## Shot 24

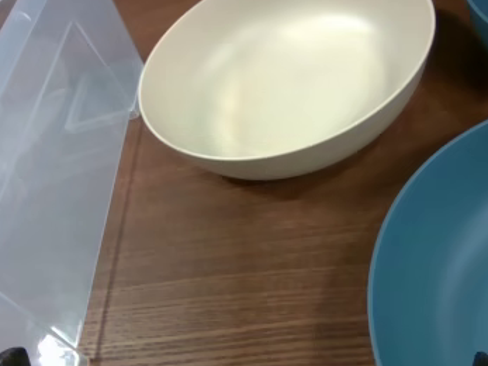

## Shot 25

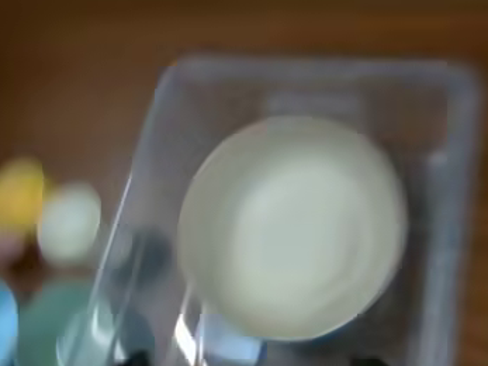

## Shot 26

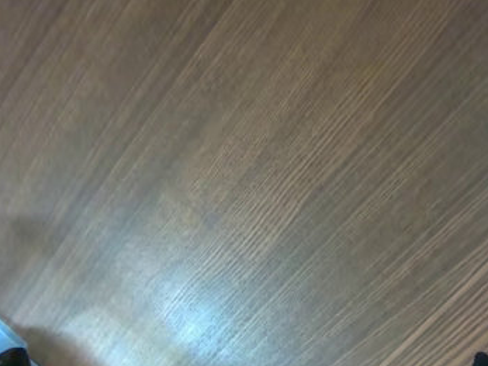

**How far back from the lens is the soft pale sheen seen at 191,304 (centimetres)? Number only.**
38

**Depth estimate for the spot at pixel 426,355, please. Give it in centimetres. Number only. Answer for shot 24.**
20

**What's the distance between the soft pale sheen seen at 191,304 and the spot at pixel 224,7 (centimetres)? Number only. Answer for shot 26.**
24

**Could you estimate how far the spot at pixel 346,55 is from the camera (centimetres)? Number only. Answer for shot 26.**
32

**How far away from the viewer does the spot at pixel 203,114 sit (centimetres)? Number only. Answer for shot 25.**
45

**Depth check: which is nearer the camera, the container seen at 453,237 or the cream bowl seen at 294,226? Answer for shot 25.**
container

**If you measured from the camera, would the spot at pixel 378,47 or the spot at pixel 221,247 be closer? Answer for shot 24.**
spot at pixel 221,247

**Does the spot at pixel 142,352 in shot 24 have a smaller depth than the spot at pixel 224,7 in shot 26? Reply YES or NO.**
YES

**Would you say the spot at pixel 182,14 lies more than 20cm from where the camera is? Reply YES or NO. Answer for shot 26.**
YES

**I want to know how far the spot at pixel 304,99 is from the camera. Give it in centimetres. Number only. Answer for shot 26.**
33

